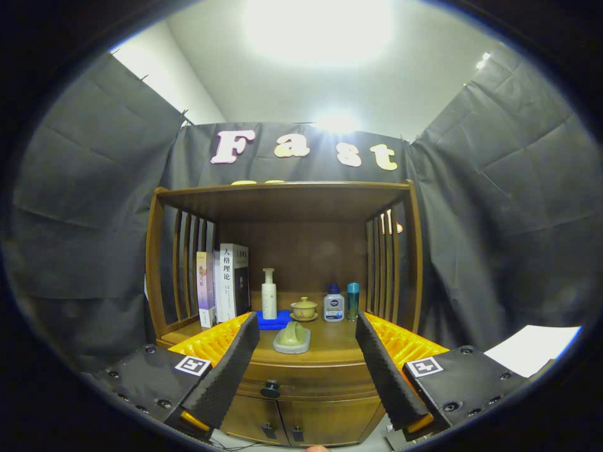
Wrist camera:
| pixel (x=321, y=93) z distance from camera | 233 cm |
| camera-to-pixel (x=256, y=377) distance | 28 cm |
| Euclidean pixel (x=214, y=98)–pixel (x=321, y=93) | 160 cm |
